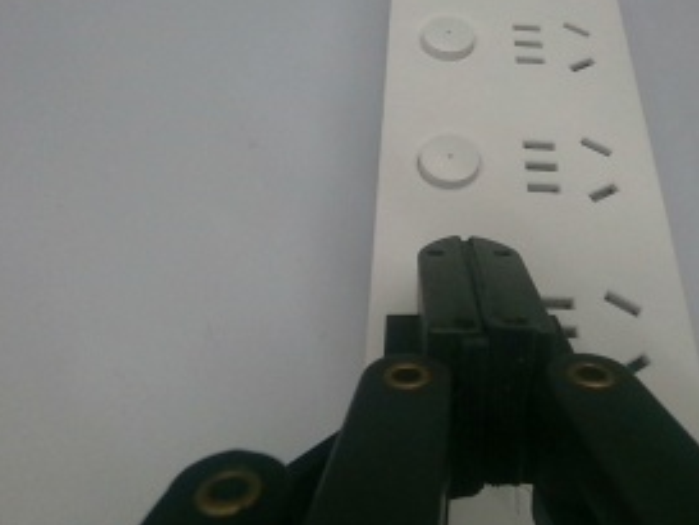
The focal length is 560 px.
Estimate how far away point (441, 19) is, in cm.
15.4
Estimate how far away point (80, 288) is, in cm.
14.6
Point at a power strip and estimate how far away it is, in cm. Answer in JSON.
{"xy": [515, 162], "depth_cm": 13.2}
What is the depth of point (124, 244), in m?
0.154
